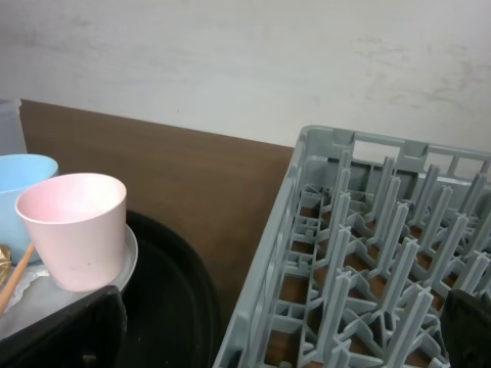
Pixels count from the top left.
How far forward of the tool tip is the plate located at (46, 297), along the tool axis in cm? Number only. 14.5
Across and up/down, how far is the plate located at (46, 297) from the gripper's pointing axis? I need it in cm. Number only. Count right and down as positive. -20.5, 13.9
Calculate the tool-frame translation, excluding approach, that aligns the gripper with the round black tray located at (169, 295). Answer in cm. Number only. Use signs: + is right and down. -10.3, 14.8
